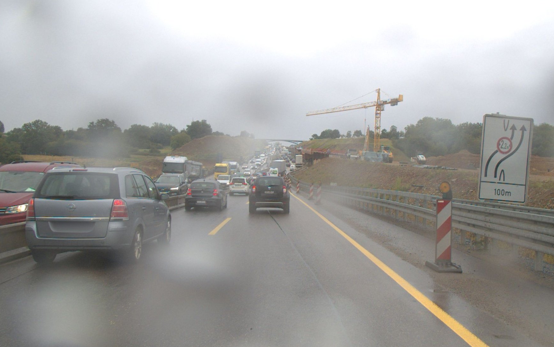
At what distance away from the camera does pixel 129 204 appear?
26.5 ft

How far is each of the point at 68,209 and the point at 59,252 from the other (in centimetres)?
62

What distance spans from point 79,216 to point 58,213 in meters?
0.33

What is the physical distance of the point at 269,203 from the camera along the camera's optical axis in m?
21.7

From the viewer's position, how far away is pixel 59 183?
772 cm

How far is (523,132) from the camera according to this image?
40.5 feet

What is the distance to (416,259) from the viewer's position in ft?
30.2

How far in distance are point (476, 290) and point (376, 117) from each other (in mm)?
3361

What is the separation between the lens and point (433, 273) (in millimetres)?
9008

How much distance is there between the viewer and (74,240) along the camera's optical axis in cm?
770

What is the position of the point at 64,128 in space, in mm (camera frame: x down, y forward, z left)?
(-642, 7827, 3196)

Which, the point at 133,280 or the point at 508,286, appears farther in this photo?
the point at 508,286

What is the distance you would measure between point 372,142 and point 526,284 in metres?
3.39

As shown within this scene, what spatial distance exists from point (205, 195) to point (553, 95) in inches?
590

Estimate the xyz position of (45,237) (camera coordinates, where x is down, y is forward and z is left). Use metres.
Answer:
(0.90, 7.69, 3.43)

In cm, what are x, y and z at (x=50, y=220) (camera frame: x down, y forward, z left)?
(66, 766, 334)

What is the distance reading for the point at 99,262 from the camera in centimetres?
771

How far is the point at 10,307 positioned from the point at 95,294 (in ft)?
3.77

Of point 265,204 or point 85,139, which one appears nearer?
point 85,139

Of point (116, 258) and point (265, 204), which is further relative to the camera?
point (265, 204)

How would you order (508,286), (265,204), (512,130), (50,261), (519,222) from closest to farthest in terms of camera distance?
(50,261)
(508,286)
(519,222)
(512,130)
(265,204)

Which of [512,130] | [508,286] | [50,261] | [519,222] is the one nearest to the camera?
[50,261]

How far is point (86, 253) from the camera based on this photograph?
7652 mm
